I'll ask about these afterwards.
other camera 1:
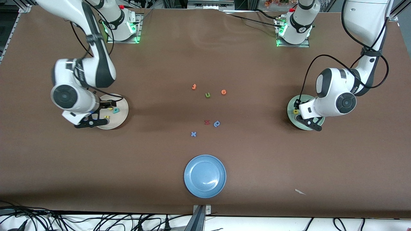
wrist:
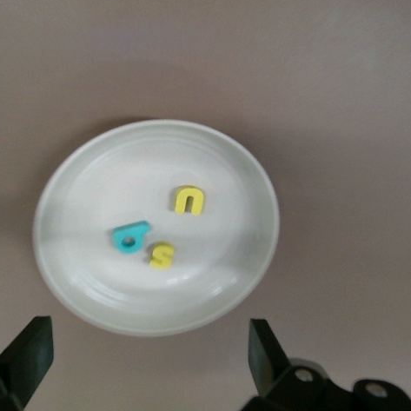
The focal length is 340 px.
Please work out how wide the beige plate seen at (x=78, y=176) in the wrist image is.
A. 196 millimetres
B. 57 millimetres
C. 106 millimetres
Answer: A.
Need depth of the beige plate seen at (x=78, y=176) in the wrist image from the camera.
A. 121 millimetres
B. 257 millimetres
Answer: B.
